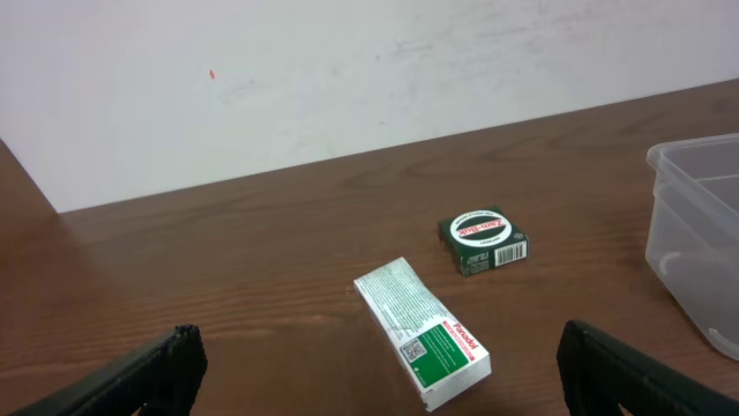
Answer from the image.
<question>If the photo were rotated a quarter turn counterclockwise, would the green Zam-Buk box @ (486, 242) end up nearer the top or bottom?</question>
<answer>top</answer>
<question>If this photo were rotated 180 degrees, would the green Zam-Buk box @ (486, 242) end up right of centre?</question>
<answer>no</answer>
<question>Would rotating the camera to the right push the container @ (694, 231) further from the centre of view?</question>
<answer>no</answer>
